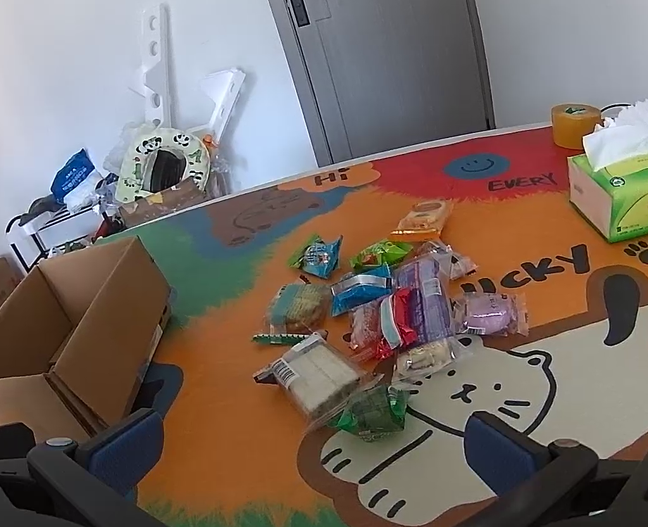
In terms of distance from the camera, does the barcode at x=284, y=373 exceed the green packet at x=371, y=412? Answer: Yes.
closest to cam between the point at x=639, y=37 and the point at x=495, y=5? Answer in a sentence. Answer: Depth-wise, of the point at x=639, y=37 and the point at x=495, y=5, the nearer is the point at x=639, y=37.
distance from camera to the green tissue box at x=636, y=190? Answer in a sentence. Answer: In camera coordinates, the green tissue box at x=636, y=190 has a depth of 37.8 centimeters.
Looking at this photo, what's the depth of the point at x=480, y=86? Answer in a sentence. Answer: The depth of the point at x=480, y=86 is 201.4 centimeters.
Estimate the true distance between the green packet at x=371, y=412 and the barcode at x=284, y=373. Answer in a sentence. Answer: The distance separating the green packet at x=371, y=412 and the barcode at x=284, y=373 is roughly 8.3 centimeters.
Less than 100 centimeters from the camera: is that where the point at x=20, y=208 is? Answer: No.
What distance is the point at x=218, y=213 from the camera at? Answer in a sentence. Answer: From where the picture was taken, the point at x=218, y=213 is about 71.5 centimeters away.
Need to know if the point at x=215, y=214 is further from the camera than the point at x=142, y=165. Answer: No.
